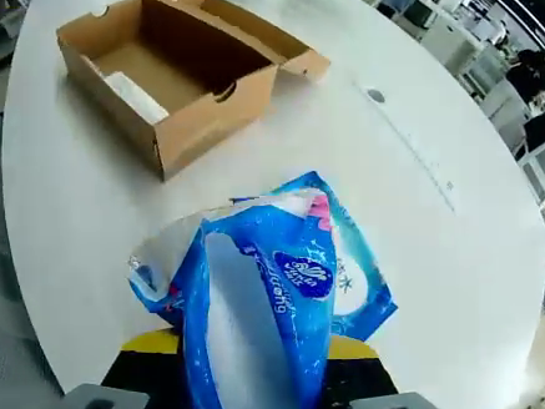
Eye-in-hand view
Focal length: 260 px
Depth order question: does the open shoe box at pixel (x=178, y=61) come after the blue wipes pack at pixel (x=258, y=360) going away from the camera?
Yes

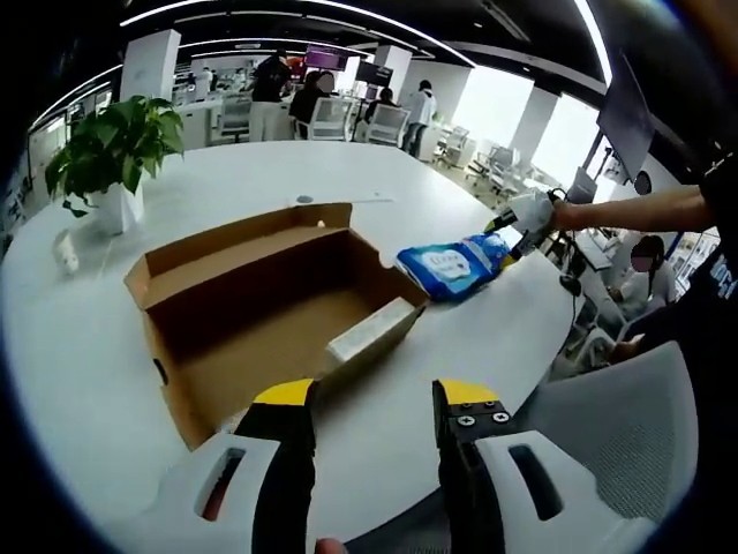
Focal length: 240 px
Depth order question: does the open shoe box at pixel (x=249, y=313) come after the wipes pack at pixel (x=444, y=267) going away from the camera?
No

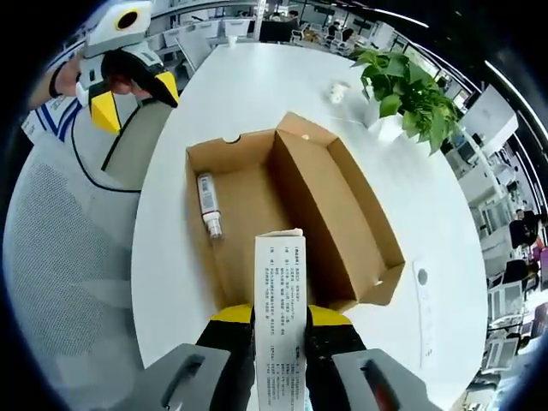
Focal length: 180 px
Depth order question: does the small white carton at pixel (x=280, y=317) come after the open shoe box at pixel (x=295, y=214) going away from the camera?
No

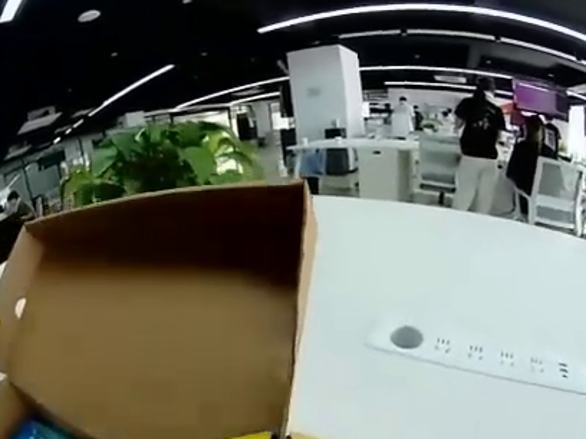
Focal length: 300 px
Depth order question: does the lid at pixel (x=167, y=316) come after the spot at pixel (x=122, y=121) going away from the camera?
No

